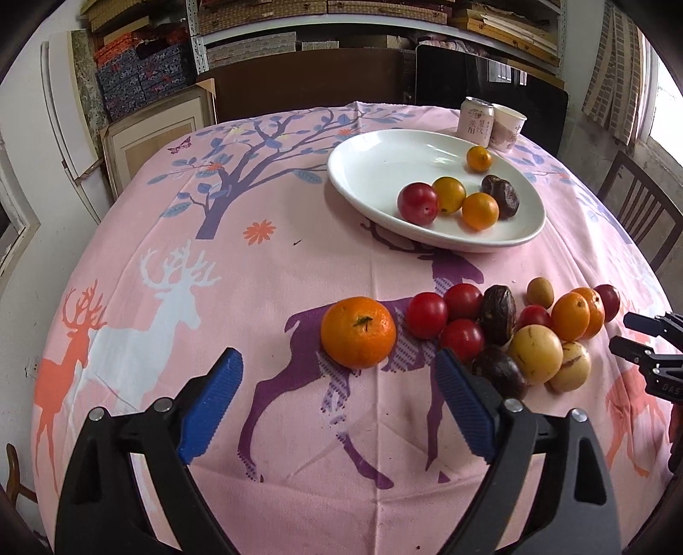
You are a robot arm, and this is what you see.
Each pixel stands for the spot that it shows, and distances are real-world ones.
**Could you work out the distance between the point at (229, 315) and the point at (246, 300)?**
Approximately 0.7in

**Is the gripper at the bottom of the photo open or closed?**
The gripper is open.

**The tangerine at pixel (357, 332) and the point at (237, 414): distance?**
Approximately 3.7in

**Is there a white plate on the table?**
Yes, there is.

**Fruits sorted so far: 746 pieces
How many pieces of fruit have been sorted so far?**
746 pieces

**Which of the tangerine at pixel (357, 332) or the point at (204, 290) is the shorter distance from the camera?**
The tangerine at pixel (357, 332)

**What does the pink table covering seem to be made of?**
Printed fabric

